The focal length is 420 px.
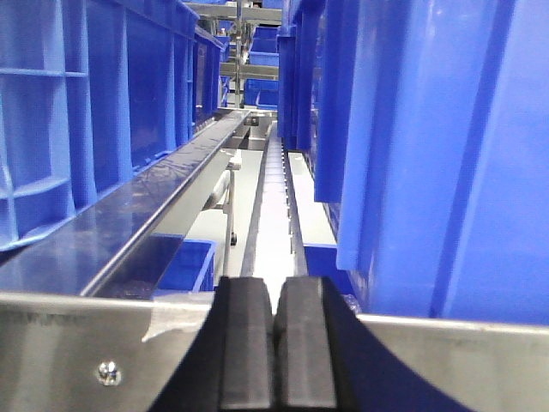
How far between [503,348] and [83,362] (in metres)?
0.171

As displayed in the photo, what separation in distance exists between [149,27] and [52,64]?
0.176 meters

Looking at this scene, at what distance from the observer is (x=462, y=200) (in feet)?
0.557

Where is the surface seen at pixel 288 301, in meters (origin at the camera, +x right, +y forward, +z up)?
(0.004, 0.096, -0.025)

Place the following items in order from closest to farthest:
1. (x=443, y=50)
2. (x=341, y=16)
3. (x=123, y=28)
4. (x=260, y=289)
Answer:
(x=260, y=289) → (x=443, y=50) → (x=341, y=16) → (x=123, y=28)

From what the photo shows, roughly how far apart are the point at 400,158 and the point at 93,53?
0.673ft

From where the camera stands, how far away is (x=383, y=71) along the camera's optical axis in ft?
0.580

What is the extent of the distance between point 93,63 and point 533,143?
0.245m

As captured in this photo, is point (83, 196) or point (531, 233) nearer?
point (531, 233)

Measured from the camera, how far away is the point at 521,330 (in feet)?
0.576

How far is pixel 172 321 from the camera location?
175mm

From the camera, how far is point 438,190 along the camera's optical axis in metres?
0.171

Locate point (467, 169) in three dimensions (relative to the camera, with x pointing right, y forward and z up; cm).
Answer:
(7.6, 16.6, 0.9)

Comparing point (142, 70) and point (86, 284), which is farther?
point (142, 70)

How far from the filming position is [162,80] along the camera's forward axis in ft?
1.448

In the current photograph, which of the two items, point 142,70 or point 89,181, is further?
point 142,70

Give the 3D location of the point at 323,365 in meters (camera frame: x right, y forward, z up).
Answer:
(0.010, 0.079, -0.032)

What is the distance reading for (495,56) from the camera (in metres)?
0.151

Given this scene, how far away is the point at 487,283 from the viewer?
0.599ft

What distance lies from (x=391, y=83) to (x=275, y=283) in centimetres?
12.2

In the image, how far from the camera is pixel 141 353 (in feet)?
0.560

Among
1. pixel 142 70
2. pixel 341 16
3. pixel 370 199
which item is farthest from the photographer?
pixel 142 70

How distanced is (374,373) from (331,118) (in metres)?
0.216
